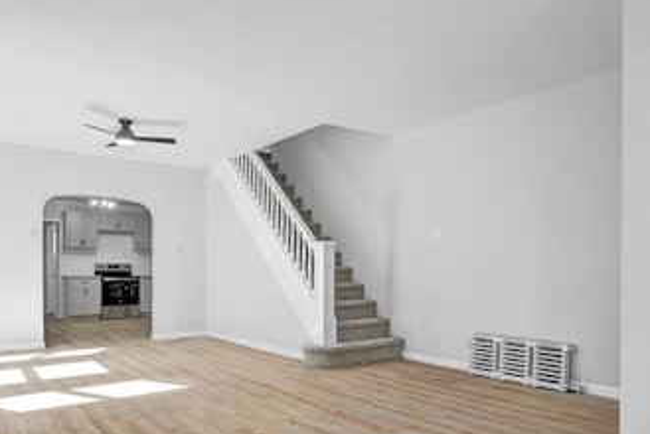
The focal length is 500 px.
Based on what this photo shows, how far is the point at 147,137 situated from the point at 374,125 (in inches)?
108

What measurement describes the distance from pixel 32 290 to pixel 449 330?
5.33m

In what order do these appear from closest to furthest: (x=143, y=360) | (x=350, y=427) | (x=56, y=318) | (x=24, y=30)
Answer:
(x=350, y=427) < (x=24, y=30) < (x=143, y=360) < (x=56, y=318)

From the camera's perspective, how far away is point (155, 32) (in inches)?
144

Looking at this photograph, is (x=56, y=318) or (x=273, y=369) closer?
(x=273, y=369)

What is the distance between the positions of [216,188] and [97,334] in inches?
121

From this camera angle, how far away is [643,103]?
2384mm

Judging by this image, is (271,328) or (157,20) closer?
(157,20)

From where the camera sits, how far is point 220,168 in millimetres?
7702

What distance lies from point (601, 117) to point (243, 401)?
144 inches

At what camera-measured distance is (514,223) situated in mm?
4616

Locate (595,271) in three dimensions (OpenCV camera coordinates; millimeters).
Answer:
(2260, 465, 3950)

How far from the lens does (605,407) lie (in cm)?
343

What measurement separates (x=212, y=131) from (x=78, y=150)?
2327 millimetres

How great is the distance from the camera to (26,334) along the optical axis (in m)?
6.60

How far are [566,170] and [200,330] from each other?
591 cm

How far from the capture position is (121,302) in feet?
37.0

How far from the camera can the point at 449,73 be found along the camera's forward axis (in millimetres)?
4206

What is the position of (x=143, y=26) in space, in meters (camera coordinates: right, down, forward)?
(-1.17, -1.22, 3.58)

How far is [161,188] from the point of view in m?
7.85

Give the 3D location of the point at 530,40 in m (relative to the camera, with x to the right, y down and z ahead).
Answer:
(1.45, -1.20, 3.56)

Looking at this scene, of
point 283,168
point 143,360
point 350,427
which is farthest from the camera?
point 283,168

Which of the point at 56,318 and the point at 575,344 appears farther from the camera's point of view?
the point at 56,318
